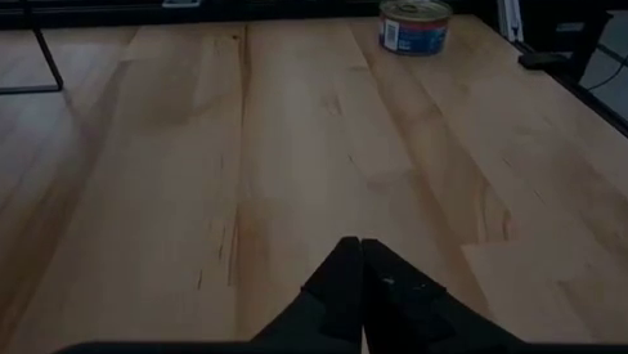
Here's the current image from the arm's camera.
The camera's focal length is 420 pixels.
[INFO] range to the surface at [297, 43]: 50.8 cm
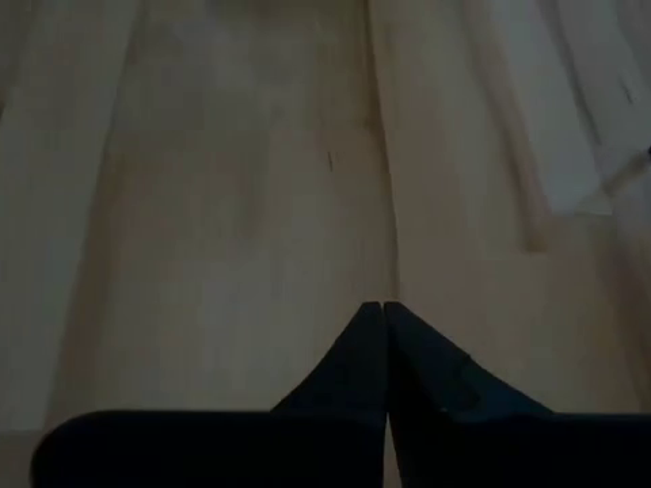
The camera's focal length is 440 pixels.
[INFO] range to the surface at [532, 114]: 27.7 cm
